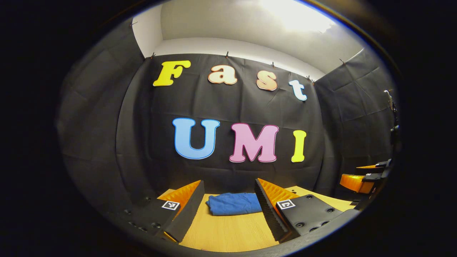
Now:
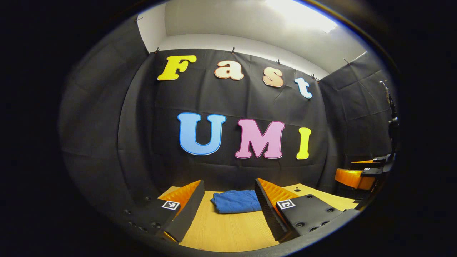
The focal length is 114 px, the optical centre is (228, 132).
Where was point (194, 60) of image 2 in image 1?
[188, 65]
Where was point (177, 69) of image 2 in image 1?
[172, 75]
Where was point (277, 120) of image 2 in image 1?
[271, 123]
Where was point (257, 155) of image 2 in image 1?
[251, 159]
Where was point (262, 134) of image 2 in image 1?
[255, 138]
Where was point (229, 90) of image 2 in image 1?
[223, 95]
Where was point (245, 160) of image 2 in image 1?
[239, 164]
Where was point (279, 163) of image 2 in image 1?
[273, 166]
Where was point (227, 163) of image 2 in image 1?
[221, 167]
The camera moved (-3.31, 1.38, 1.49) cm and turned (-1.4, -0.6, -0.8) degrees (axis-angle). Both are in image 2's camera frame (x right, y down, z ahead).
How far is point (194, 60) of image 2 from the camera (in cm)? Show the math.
In image 1: (188, 65)
Lens distortion: too large to triangulate
Depth by eye ≈ 67.2 cm
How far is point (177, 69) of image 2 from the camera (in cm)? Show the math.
In image 1: (172, 75)
Lens distortion: too large to triangulate
Depth by eye ≈ 66.6 cm
